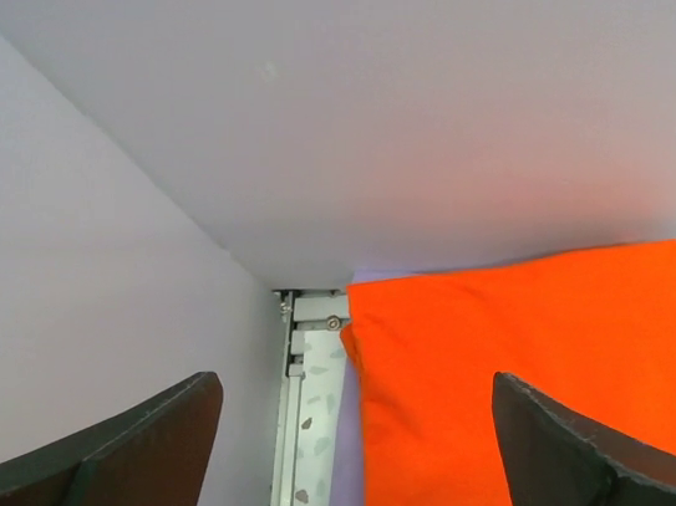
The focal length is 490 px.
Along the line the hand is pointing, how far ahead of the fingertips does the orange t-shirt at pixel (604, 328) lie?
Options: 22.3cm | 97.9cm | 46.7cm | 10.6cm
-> 10.6cm
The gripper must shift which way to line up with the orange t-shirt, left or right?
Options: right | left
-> right
